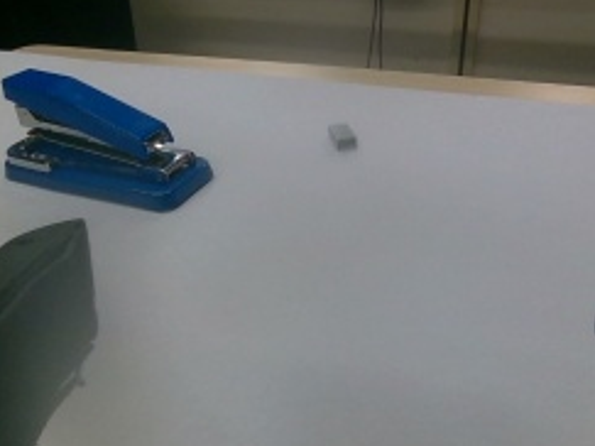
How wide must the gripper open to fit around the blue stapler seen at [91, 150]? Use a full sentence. The blue stapler seen at [91, 150] is approximately 5.8 centimetres in width.
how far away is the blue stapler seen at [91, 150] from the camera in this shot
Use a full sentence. The blue stapler seen at [91, 150] has a depth from the camera of 31.2 centimetres.
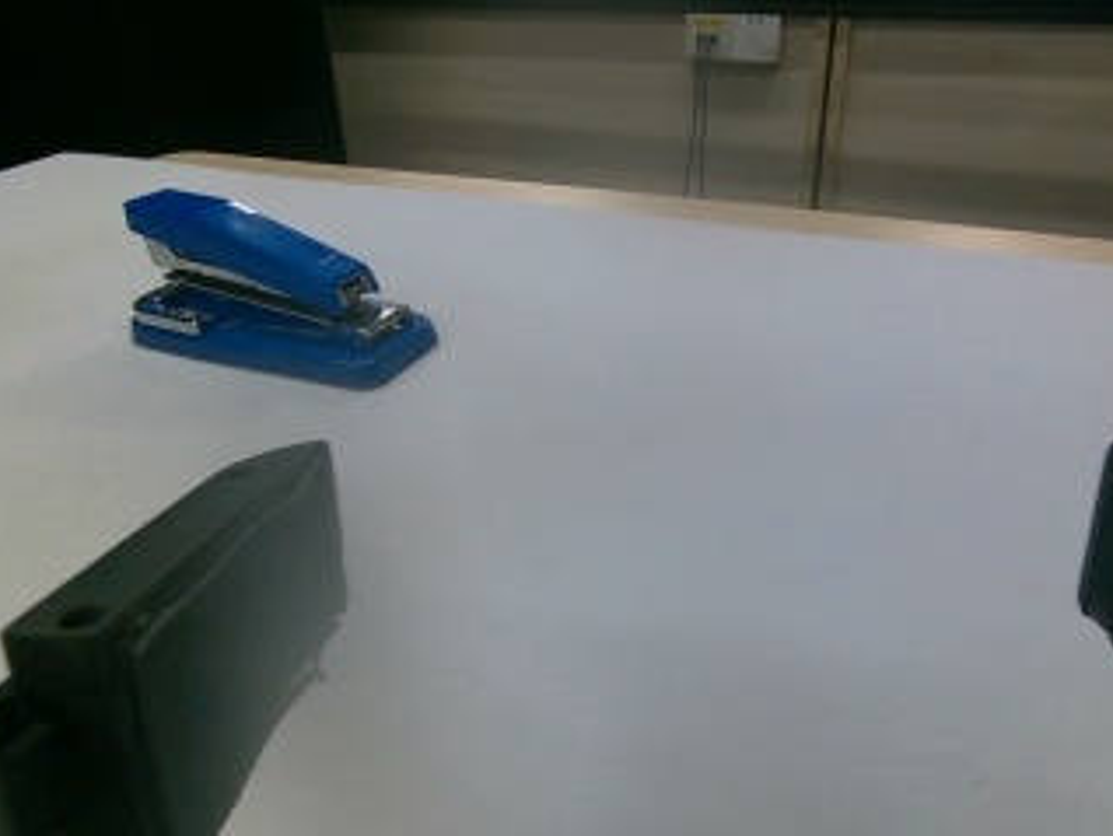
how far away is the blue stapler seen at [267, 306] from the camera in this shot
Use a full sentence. The blue stapler seen at [267, 306] has a depth from the camera of 30.6 centimetres.
